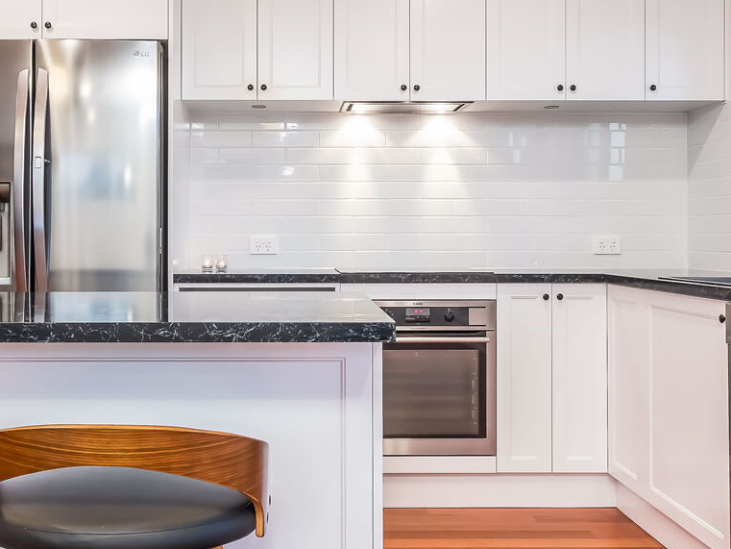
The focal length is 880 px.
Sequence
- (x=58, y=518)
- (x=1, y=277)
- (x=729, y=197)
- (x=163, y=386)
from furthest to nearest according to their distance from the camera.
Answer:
(x=729, y=197), (x=1, y=277), (x=163, y=386), (x=58, y=518)

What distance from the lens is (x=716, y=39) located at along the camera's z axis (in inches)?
153

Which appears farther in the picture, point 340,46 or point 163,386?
point 340,46

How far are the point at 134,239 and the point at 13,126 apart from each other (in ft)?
2.10

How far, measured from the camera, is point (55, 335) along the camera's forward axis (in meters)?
1.48

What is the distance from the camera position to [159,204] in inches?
132

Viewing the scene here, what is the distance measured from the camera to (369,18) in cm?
378

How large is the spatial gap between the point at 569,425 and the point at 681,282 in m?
0.94

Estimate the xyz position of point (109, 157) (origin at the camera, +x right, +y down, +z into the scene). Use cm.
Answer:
(-100, -46, 332)

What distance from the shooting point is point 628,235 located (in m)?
4.28

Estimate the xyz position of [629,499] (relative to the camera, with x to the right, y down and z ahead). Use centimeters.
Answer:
(102, 87, 357)

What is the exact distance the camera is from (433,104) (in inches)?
155

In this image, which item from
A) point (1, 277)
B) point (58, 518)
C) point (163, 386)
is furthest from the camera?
point (1, 277)

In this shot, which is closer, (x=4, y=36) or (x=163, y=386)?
(x=163, y=386)

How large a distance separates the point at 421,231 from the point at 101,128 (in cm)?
160

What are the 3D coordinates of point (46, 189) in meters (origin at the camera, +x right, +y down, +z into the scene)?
(-1.21, -0.32, 3.24)

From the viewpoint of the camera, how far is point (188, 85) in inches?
146

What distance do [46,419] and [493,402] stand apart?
225 cm

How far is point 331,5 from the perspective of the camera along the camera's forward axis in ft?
12.3

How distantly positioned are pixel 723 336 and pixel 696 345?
0.67 feet

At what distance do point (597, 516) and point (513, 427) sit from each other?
18.3 inches

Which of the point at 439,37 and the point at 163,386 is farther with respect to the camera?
the point at 439,37

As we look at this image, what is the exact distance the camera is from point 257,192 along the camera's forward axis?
162 inches
